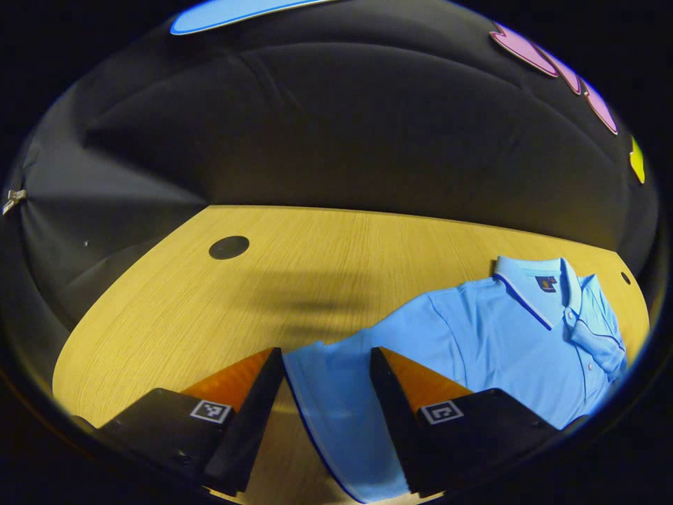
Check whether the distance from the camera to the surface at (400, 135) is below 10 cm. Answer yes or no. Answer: No.
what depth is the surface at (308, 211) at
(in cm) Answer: Approximately 33.0 cm.
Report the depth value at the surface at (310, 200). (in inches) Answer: Approximately 12.9 in.
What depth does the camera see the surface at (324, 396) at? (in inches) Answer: Approximately 4.8 in.
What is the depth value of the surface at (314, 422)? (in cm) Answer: Approximately 10.4 cm.
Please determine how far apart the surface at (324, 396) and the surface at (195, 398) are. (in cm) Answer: Approximately 8.8 cm.
